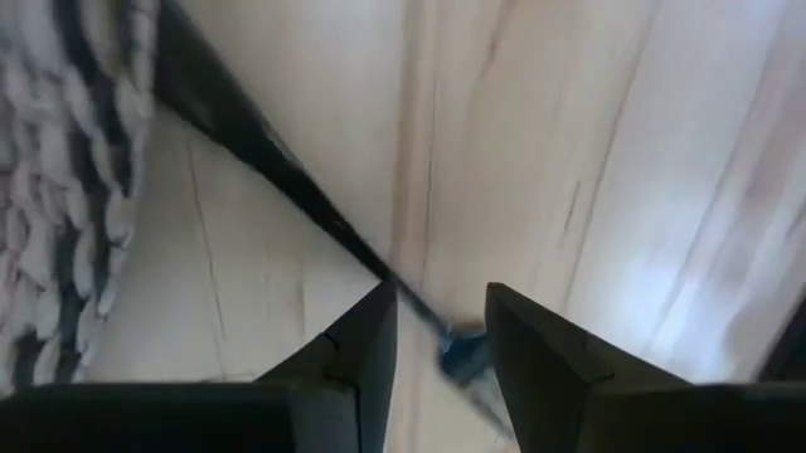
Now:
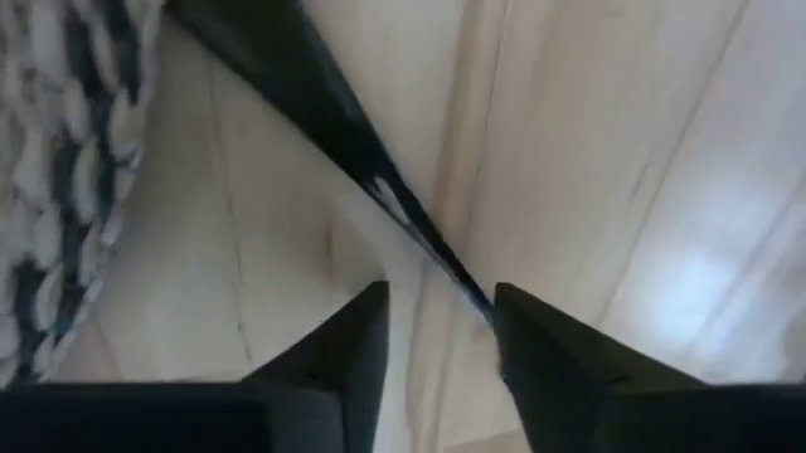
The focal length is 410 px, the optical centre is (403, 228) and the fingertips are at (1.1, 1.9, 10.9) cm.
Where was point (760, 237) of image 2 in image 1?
[693, 238]
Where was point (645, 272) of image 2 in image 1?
[596, 279]
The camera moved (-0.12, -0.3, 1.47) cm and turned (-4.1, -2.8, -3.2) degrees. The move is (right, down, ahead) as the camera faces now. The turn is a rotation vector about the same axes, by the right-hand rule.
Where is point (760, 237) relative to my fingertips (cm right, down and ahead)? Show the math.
Match in image 1: (693, 238)
Lens distortion: small
With the camera's turn undone = (693, 238) rotated by (4.1, 2.8, 3.2) degrees = (724, 226)
Shift in x = 724 − 760 = -36 px
Pixels from centre = 724 − 403 = 321 px
Depth = (focal length × move right − pixels from centre × move ahead) ÷ shift = (410 × (-0.12) − 321 × 1.47) ÷ (-36) = (-49.2 − 471.87) ÷ (-36) = -521.07 ÷ (-36) = 14.5 cm
Right of the camera ≈ 12.8 cm
Down from the camera ≈ 0.3 cm
From the fingertips = (right, down, depth) − fingertips = (12.8, 0.3, 14.5) − (1.1, 1.9, 10.9) = (11.7, -1.6, 3.6) cm
Between the fingers? no
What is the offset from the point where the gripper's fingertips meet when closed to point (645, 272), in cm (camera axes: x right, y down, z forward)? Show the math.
Match in image 1: (596, 279)
Lens distortion: small
With the camera's turn undone = (596, 279) rotated by (4.1, 2.8, 3.2) degrees = (617, 262)
Shift in x = 617 − 645 = -28 px
Pixels from centre = 617 − 403 = 214 px
Depth = (focal length × move right − pixels from centre × move ahead) ÷ shift = (410 × (-0.12) − 214 × 1.47) ÷ (-28) = (-49.2 − 314.58) ÷ (-28) = -363.78 ÷ (-28) = 13.0 cm
Right of the camera = (x − centre x) × depth ÷ focal length = (645 − 403) × 13.0 ÷ 410 = 7.7 cm
Down from the camera = (y − centre y) × depth ÷ focal length = (272 − 228) × 13.0 ÷ 410 = 1.4 cm
From the fingertips = (right, down, depth) − fingertips = (7.7, 1.4, 13.0) − (1.1, 1.9, 10.9) = (6.6, -0.5, 2.1) cm
Between the fingers? no
